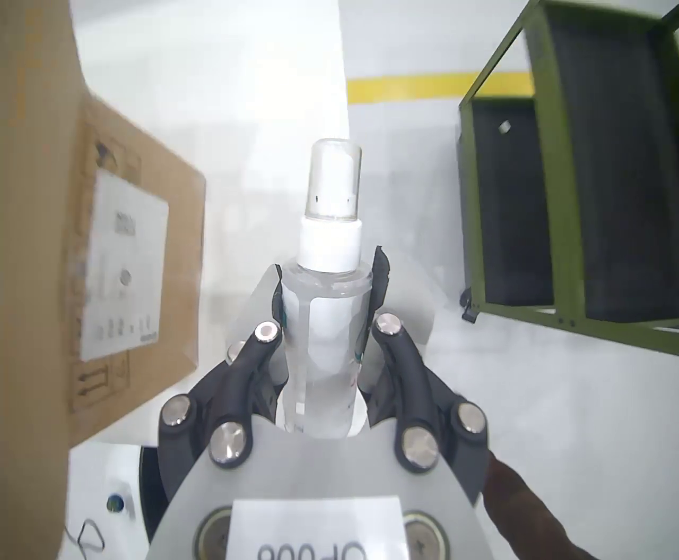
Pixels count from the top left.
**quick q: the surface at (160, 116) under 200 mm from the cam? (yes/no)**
No.

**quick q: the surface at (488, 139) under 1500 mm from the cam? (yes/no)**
Yes.

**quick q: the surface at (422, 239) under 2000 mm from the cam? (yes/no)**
Yes.

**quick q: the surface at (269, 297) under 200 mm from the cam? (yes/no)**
Yes.

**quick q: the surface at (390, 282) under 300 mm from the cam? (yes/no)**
Yes.

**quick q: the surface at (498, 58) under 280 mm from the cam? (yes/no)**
No.

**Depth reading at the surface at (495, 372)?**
Approximately 848 mm.

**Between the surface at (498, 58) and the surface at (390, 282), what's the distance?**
Approximately 843 mm.

